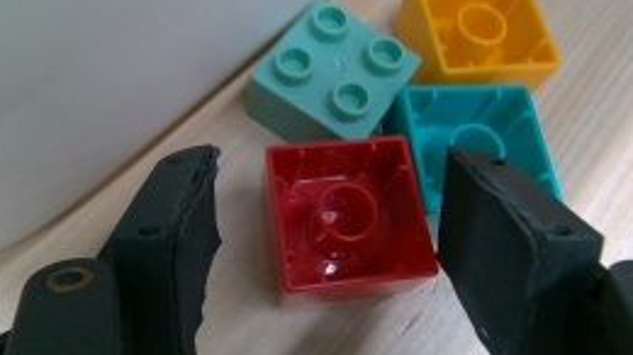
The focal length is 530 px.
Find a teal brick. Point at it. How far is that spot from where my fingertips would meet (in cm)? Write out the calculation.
Where the fingertips would meet: pixel (329, 198), depth ≈ 11.4 cm
Teal brick: pixel (332, 71), depth ≈ 12.9 cm
Ahead = object depth − fingertip depth = 12.9 − 11.4 = 1.5 cm
Right of the fingertips ≈ 0.2 cm
Down from the fingertips ≈ -3.0 cm
Distance = √(ahead² + right² + down²) = √(1.5² + 0.2² + (-3.0)²) = 3.4 cm
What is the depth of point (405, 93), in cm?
12.4
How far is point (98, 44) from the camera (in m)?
0.085
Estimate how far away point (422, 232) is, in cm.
10.9
